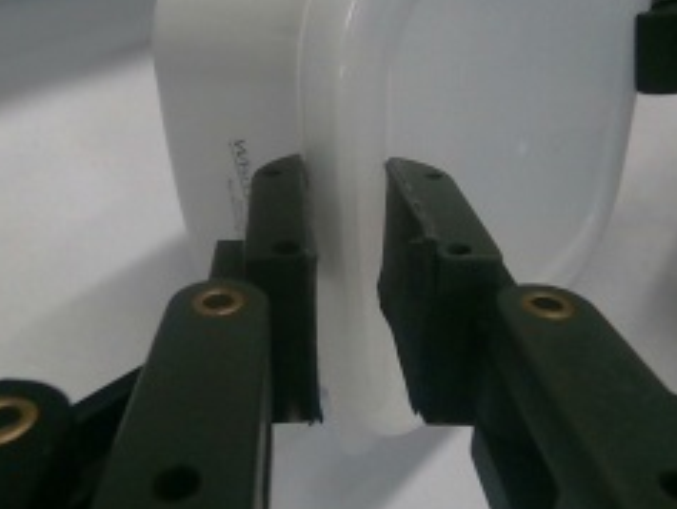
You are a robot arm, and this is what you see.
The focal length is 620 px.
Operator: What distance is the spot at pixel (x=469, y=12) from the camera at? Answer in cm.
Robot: 12.8
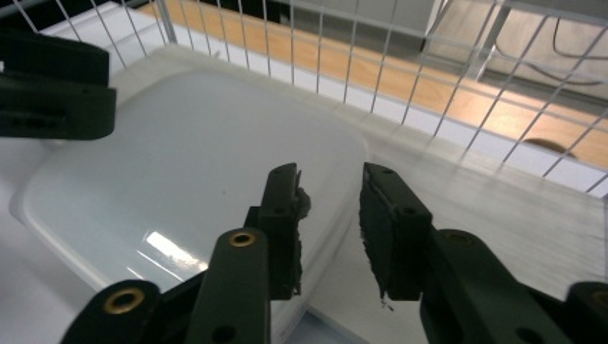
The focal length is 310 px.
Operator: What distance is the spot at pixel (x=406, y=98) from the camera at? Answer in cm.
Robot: 31.0
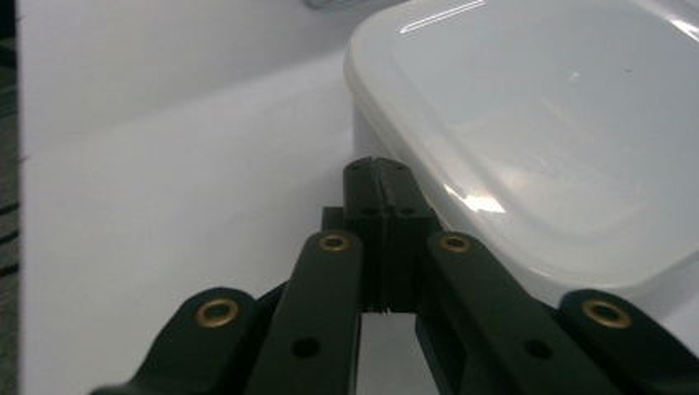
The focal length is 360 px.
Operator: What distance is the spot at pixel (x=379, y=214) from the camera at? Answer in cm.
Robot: 8.6
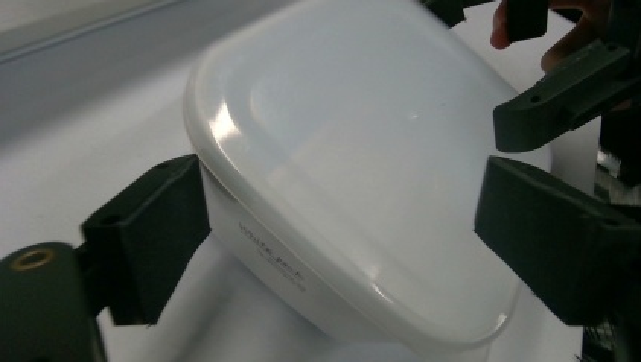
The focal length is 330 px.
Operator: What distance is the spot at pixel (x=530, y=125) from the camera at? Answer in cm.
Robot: 10.6
